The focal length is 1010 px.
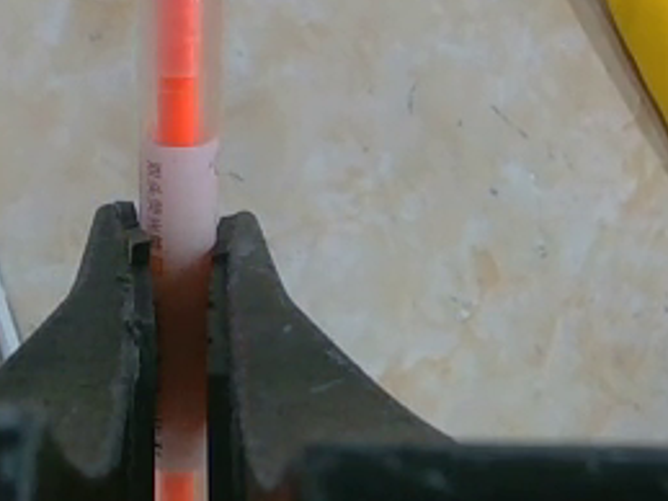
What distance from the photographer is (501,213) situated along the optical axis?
49.0cm

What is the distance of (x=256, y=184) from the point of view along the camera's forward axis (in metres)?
0.428

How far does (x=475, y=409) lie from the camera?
460 mm

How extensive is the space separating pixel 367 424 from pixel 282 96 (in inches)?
14.67

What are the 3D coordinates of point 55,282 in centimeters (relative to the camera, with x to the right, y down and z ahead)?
(-10.5, 1.3, 37.6)

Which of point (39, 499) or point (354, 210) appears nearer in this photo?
point (39, 499)

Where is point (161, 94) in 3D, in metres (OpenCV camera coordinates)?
(-0.020, -0.018, 0.115)

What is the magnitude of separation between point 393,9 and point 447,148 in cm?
7.2

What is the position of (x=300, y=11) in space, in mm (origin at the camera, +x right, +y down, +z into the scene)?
(-15, -110, 458)

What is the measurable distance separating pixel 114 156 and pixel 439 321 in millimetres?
161

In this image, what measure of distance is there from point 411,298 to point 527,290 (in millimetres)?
64

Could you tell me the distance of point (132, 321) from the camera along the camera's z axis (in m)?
0.101

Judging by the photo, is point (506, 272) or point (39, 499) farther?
point (506, 272)

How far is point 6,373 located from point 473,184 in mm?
411

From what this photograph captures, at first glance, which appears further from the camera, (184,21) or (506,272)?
(506,272)

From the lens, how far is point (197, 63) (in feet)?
0.377

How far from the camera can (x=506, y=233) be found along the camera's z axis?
1.605ft

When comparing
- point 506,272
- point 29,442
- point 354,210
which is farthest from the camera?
point 506,272

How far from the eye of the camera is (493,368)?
1.536ft

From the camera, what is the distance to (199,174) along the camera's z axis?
0.121 m

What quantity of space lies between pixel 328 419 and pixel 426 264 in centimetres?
38.4

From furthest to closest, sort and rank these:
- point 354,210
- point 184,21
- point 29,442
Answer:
point 354,210 > point 184,21 > point 29,442

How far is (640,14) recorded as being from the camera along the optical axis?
52.9cm
